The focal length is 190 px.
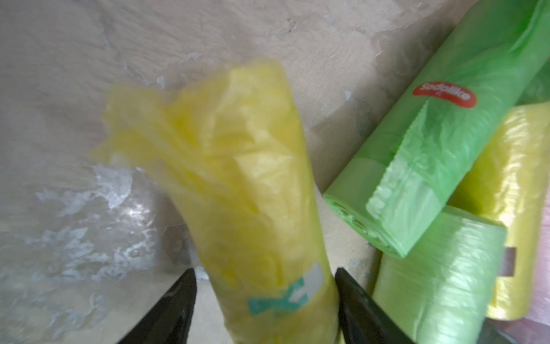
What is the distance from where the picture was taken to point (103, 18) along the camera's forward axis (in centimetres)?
7.6

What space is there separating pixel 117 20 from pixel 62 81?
0.103 ft

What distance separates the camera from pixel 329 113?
0.352 feet

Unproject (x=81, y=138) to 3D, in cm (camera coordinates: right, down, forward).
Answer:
(-7.7, -1.1, 8.0)

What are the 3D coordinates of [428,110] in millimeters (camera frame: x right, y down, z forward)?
(77, -25, 90)

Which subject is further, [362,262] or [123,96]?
[362,262]

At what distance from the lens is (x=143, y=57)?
0.081 meters

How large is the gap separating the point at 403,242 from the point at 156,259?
0.113 meters

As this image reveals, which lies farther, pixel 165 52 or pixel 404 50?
pixel 404 50

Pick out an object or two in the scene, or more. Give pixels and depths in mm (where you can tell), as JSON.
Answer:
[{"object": "yellow roll", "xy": [253, 193]}, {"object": "red label", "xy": [445, 94], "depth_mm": 91}]

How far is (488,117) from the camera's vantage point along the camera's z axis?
3.38 inches

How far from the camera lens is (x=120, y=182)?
8.5 centimetres

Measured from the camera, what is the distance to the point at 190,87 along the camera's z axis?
0.286 ft

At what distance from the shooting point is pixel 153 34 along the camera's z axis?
0.265 ft

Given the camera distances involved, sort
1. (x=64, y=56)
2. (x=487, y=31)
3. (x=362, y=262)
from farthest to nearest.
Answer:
1. (x=362, y=262)
2. (x=487, y=31)
3. (x=64, y=56)

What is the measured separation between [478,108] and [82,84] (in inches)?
6.67

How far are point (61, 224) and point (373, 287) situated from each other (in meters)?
0.184

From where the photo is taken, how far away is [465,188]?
123 millimetres
